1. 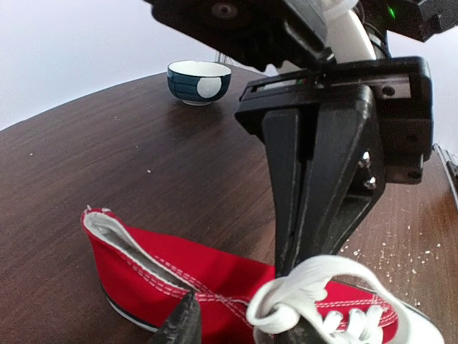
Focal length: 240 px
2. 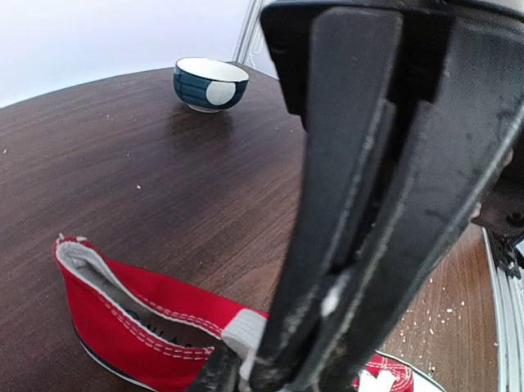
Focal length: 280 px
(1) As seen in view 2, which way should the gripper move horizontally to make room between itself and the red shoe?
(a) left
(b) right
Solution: b
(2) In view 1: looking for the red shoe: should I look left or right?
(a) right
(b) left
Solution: b
